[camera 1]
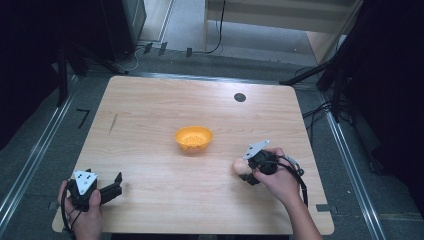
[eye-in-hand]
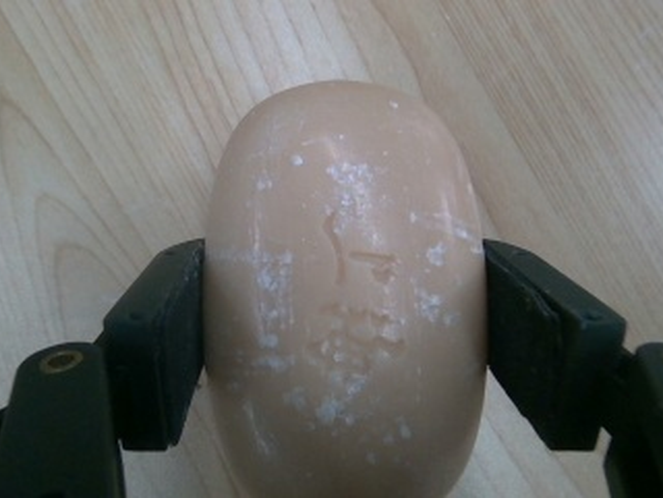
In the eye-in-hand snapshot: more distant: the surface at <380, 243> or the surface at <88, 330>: surface at <88, 330>
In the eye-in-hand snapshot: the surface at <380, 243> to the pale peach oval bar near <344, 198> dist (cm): 1.0
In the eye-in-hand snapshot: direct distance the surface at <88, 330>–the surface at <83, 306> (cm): 0.7
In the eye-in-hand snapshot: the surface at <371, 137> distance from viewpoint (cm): 8.3
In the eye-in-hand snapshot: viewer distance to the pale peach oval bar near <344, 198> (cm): 7.8
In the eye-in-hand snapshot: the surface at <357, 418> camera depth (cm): 7.3
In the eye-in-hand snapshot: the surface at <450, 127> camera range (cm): 13.7
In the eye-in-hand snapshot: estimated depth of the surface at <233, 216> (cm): 8.1
